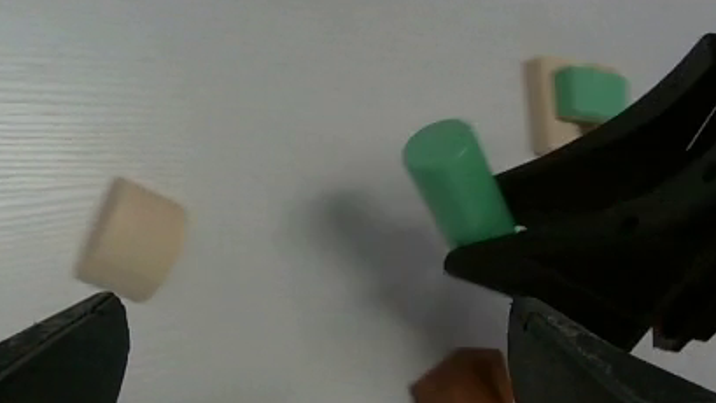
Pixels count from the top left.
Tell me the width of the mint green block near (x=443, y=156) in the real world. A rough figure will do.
29 mm

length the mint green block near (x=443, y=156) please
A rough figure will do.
52 mm

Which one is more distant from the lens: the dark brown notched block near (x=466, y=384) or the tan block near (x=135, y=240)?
the dark brown notched block

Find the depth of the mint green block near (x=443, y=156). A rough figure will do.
271 mm

